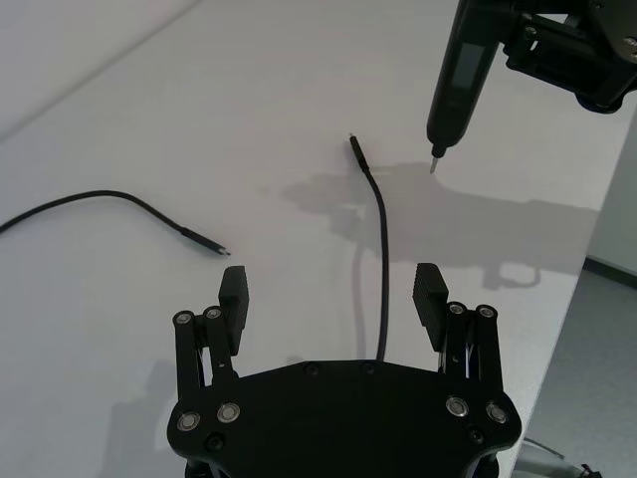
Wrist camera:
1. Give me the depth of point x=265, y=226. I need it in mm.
328 mm
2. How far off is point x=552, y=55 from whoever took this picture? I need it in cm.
16.4 cm
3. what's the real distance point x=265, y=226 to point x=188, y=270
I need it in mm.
71 mm
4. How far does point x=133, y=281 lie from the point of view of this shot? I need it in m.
0.295 m
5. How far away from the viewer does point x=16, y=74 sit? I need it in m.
0.361 m
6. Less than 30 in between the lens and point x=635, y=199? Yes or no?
No
